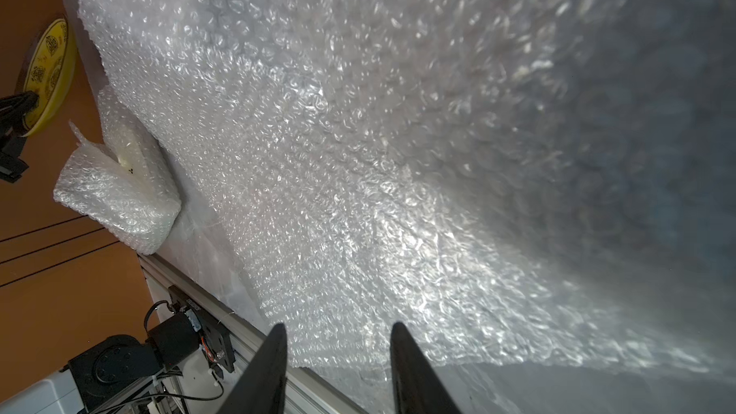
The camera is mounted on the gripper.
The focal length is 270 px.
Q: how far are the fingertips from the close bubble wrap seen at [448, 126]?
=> Around 8.8cm.
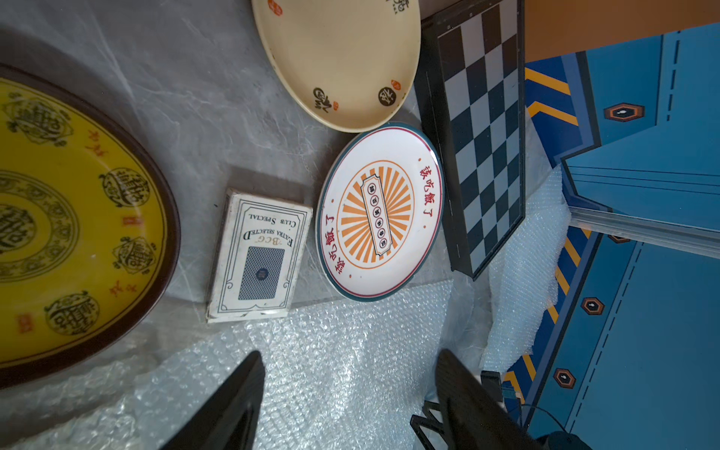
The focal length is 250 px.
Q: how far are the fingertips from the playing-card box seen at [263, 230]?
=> Around 12.1cm.
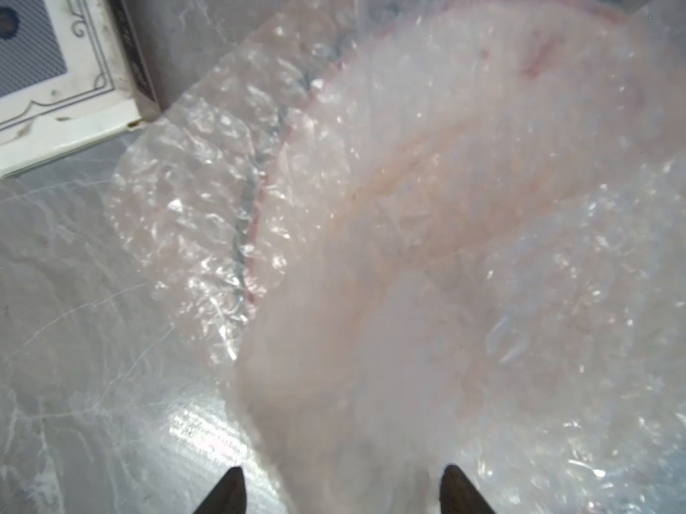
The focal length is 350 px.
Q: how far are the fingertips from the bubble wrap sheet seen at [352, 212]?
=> Around 8.4cm.
